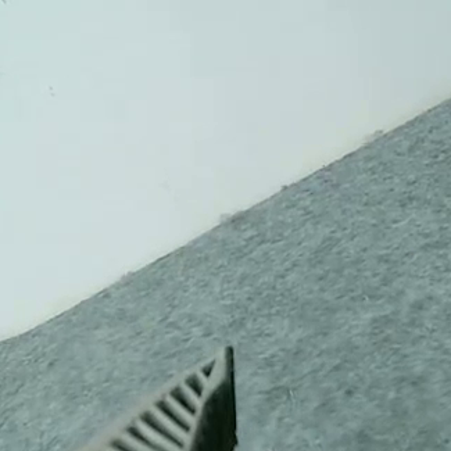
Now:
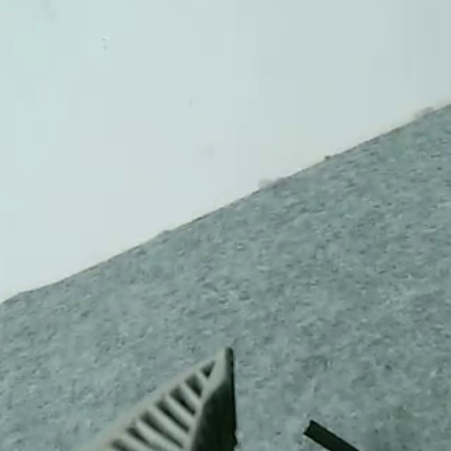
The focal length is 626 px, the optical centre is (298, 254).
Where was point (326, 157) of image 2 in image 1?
[283, 187]
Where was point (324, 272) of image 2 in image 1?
[284, 301]
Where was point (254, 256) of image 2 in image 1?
[216, 291]
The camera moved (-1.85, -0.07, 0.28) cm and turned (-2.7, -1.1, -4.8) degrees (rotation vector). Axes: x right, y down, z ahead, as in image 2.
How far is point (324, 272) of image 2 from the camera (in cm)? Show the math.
Match in image 1: (284, 301)
Lens distortion: small
With the camera's turn undone = (284, 301) rotated by (2.7, 1.1, 4.8) degrees = (293, 271)
Shift in x = 293 - 324 = -31 px
Pixels from centre = 293 - 298 = -5 px
Depth = (focal length * move right - pixels from centre * move ahead) / shift = (626 * (-1.85) - (-5) * 0.28) / (-31) = (-1158.1 - (-1.4)) / (-31) = -1156.7 / (-31) = 37.3 cm
